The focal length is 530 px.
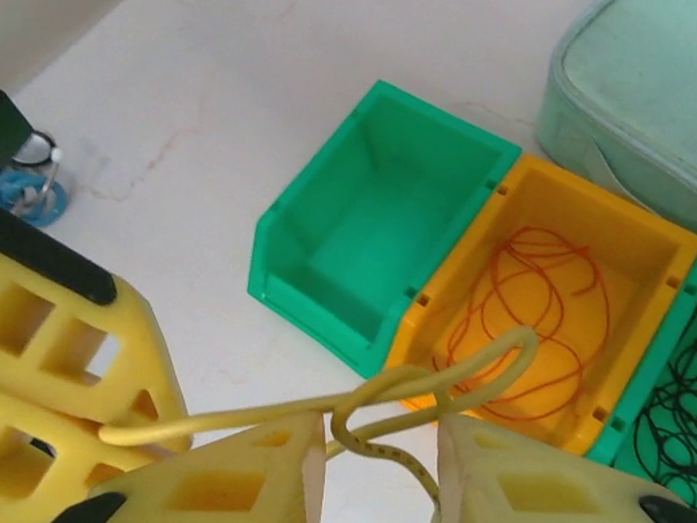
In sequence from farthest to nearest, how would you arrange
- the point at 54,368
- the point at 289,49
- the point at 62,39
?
1. the point at 62,39
2. the point at 289,49
3. the point at 54,368

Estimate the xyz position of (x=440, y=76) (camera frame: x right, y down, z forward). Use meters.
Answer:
(0.083, -0.168, 0.472)

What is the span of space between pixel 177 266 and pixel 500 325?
0.27 metres

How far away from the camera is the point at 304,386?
0.39 metres

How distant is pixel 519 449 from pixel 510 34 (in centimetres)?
47.9

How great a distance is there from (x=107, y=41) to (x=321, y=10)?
0.24 metres

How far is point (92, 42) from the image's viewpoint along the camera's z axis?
575 mm

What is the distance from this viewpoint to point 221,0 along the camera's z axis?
22.10 inches

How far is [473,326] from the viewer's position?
14.89 inches

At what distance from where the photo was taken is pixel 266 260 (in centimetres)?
37.6

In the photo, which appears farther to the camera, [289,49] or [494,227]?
[289,49]

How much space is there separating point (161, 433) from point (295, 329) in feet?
1.03

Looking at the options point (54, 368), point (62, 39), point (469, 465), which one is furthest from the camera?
point (62, 39)

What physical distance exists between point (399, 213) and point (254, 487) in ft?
1.19

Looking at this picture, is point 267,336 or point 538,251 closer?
point 538,251

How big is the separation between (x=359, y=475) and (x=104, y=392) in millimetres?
296

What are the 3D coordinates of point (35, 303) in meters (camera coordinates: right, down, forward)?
(-0.054, 0.007, 0.095)

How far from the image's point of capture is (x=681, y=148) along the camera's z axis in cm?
31.0

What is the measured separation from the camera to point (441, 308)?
338 mm

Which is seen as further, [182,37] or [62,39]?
[62,39]

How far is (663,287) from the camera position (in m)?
0.29

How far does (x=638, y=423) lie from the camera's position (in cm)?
33.1

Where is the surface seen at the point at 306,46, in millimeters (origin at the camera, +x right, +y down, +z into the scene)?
(-41, -210, 515)
